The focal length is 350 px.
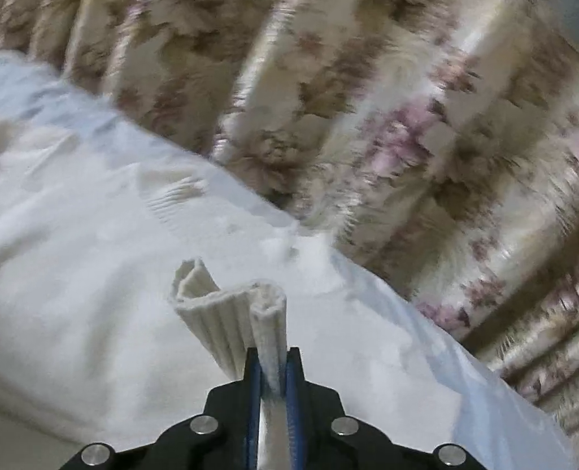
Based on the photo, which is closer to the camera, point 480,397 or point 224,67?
point 480,397

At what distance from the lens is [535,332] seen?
1.381ft

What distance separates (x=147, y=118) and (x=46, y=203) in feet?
1.33

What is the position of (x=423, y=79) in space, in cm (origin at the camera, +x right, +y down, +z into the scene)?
(16.1, -18.9, 36.9)

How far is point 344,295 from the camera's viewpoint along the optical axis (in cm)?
26.9

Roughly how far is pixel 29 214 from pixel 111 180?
0.07m

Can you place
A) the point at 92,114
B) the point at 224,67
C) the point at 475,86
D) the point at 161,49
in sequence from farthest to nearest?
the point at 224,67
the point at 161,49
the point at 475,86
the point at 92,114

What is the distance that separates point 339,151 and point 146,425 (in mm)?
470

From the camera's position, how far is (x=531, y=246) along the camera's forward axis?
1.250 feet

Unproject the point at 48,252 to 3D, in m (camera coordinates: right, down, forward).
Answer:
(-0.140, 0.007, 0.169)

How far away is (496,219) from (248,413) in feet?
1.55

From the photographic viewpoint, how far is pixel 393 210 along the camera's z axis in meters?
0.44

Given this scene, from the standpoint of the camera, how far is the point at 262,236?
0.28 m

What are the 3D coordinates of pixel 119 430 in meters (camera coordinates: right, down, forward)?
(-0.074, 0.084, 0.122)

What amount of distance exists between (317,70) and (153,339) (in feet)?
1.44

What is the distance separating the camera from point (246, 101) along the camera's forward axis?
1.591ft

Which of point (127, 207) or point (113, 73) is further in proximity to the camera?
point (113, 73)

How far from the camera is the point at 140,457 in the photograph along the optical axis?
0.06 metres

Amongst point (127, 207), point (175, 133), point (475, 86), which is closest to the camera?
point (127, 207)

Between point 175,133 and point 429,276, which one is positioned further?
point 175,133

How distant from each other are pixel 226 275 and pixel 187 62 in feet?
1.48

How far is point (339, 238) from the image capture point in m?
0.47

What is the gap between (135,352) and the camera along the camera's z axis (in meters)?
0.15
